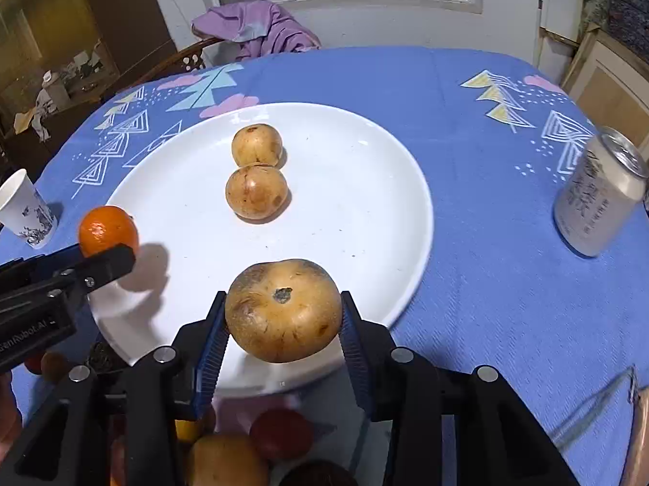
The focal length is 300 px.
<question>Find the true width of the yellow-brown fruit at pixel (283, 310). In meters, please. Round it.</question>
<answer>0.04m</answer>
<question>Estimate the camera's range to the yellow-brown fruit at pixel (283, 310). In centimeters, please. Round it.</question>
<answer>10cm</answer>
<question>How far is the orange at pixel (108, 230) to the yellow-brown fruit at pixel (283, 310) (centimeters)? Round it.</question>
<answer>13cm</answer>
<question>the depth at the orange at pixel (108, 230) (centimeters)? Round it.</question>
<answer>16cm</answer>
